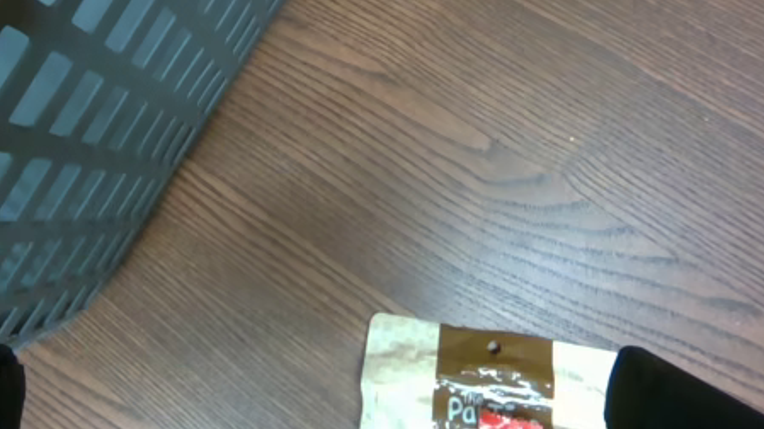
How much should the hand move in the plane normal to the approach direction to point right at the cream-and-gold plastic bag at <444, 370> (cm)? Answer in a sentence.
To line the gripper up with the cream-and-gold plastic bag at <444, 370> in its own frame, it should move 8 centimetres to the right and 18 centimetres down.
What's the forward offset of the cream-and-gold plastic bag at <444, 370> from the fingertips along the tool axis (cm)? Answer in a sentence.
For the fingertips to be even with the cream-and-gold plastic bag at <444, 370>, the arm must advance 18 centimetres.
